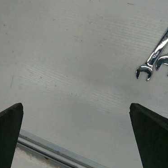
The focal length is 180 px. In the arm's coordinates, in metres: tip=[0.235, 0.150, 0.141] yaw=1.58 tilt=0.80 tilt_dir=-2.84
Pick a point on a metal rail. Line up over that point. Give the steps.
Metal rail: at (66, 153)
Where the gripper would land: (102, 86)
Offset right in the image ≈ -0.067 m
Offset up in the image ≈ -0.129 m
Image right, in the arm's axes = (cos(yaw), sin(yaw)) = (cos(1.58), sin(1.58)) = (-0.009, 1.000)
Image up, in the arm's axes = (-sin(yaw), cos(yaw)) = (-1.000, -0.009)
Move = offset right × image right + offset up × image up = -0.067 × (-0.009, 1.000) + (-0.129) × (-1.000, -0.009) = (0.130, -0.066) m
Goal = tip + move = (0.235, 0.150) + (0.130, -0.066) = (0.365, 0.084) m
Length of the move = √(0.130² + (-0.066)²) = 0.146 m
Lined up before moving (within 0.02 m)? 0.146 ≥ 0.02, so no
